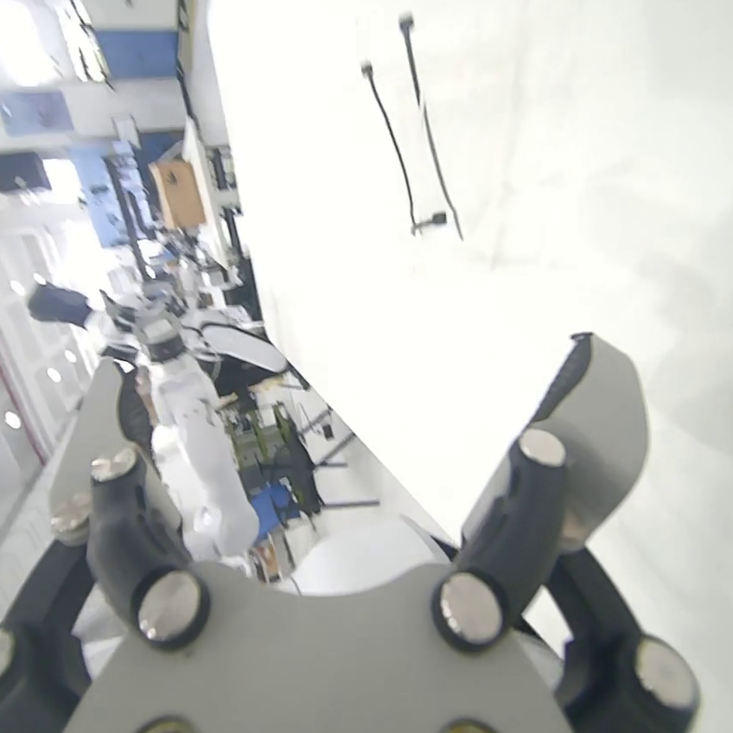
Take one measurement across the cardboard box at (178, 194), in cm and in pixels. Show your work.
Physical span ≈ 29.9 cm
Endpoints: (169, 161), (187, 227)
Apparent span = √((187 - 169)² + (227 - 161)²) = 68 px
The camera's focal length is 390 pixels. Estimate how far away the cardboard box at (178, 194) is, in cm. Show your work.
Depth = focal length · physical span / apparent span = 390 · 29.9 / 68 = 171.5 cm
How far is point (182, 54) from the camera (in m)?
3.819
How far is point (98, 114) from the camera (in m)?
4.028
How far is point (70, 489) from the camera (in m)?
0.084
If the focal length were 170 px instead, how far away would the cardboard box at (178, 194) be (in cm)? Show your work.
Depth = focal length · physical span / apparent span = 170 · 29.9 / 68 = 74.8 cm
